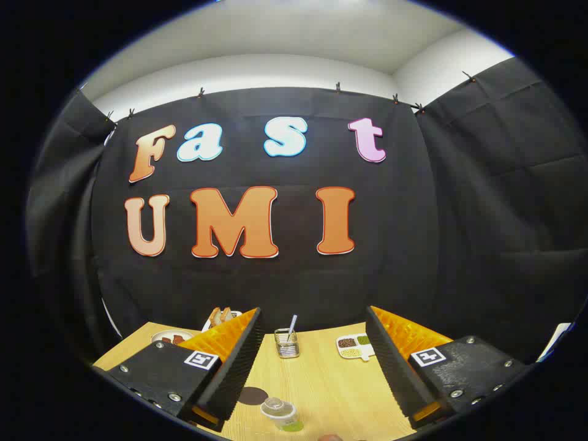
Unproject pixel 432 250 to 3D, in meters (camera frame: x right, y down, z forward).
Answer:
(0.641, 0.159, 0.770)

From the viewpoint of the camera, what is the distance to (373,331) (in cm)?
10.7

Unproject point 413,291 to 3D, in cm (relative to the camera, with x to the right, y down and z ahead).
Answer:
(53.9, 37.0, 74.5)

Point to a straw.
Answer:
(293, 323)

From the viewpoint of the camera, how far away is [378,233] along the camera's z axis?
767 mm

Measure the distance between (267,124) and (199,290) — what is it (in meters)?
0.868

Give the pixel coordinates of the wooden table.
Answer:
(327,380)

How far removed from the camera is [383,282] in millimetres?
746

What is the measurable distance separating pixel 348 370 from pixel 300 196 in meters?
0.721

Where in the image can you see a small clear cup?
(280, 413)

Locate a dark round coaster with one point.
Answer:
[253,395]

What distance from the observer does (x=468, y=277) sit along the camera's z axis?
602 millimetres

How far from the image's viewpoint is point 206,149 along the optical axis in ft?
2.572

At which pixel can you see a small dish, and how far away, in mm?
(170,335), 577 mm

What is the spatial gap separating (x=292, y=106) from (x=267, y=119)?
0.491 feet

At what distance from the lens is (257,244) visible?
0.739m

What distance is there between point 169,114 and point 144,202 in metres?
0.579

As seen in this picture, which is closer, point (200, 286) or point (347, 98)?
point (200, 286)

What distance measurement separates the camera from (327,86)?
0.917 m

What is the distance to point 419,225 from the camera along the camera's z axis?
2.560ft

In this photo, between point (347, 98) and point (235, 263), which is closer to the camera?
point (235, 263)
